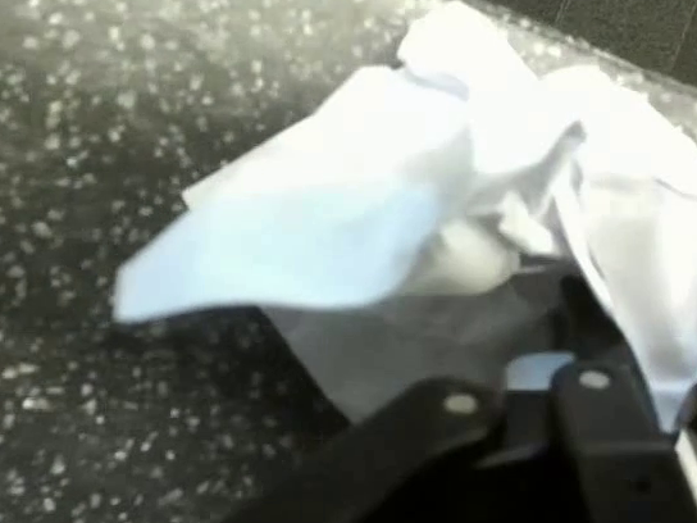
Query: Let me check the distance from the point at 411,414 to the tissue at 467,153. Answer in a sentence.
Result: That's roughly 4.6 centimeters.
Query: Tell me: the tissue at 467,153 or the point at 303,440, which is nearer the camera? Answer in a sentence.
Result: The closer one is the tissue at 467,153.
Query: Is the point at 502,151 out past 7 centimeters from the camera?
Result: yes
